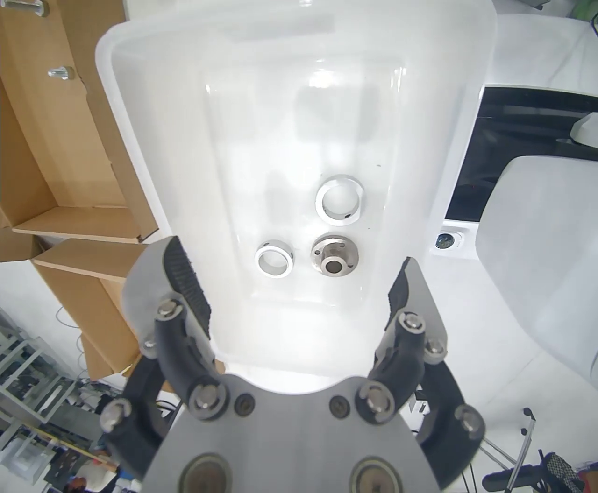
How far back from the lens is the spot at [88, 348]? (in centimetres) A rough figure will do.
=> 51 cm
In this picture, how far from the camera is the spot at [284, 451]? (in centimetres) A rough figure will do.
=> 5 cm
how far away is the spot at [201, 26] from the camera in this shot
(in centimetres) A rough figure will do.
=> 17 cm
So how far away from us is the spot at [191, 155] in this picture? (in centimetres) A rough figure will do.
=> 23 cm
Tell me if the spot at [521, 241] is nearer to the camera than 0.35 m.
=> yes
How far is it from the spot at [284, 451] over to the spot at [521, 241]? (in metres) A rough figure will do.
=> 0.28 m
